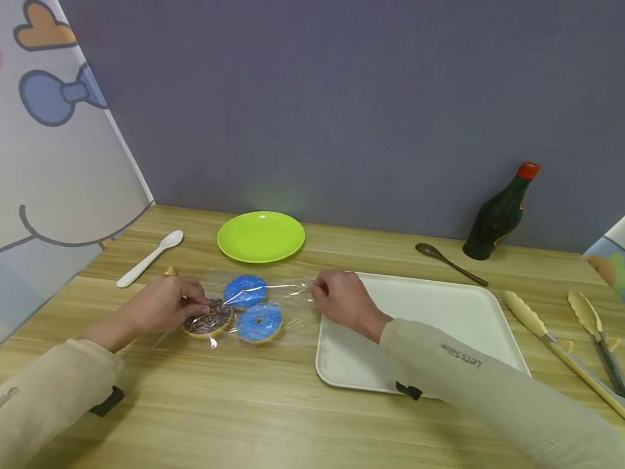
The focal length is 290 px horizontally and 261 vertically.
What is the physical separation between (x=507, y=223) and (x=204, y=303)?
0.55 m

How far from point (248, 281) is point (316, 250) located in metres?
0.16

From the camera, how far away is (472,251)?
1.984ft

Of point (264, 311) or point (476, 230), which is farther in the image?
point (476, 230)

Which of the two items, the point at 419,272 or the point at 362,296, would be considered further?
the point at 419,272

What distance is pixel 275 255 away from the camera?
57.5 centimetres

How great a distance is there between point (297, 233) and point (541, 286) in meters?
0.49

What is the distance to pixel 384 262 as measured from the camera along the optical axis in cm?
58.8

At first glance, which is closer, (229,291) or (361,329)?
(361,329)

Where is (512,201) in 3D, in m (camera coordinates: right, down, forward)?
(0.365, -0.066, 0.511)

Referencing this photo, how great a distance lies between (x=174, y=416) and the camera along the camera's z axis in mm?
362

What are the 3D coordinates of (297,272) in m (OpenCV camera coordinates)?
(-0.027, 0.080, 0.554)

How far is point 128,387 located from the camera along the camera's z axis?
38.7 cm

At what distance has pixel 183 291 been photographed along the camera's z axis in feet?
1.33

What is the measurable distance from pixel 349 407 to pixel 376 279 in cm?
24.8

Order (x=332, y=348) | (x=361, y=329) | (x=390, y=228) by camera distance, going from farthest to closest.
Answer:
1. (x=390, y=228)
2. (x=332, y=348)
3. (x=361, y=329)

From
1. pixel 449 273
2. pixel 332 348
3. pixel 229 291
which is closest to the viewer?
pixel 332 348

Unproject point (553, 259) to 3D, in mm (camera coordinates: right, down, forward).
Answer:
(523, 61, 602)

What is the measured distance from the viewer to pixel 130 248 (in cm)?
58.1

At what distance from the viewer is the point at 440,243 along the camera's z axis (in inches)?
25.29

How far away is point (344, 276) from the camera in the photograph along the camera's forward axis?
41.4cm

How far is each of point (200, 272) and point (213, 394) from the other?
0.23 m

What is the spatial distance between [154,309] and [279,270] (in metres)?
0.23
